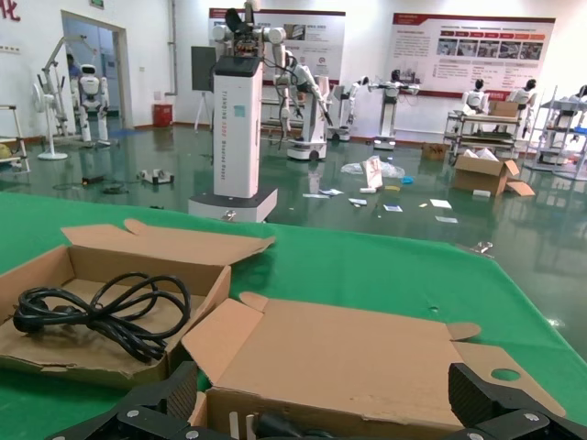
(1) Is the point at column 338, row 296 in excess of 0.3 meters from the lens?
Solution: Yep.
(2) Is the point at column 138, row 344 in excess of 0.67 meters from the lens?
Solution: Nope.
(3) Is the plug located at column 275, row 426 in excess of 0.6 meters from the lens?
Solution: Nope.
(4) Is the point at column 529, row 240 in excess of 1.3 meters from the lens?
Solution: Yep.
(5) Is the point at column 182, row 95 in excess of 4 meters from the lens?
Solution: Yep.
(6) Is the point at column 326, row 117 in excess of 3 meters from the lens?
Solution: Yep.
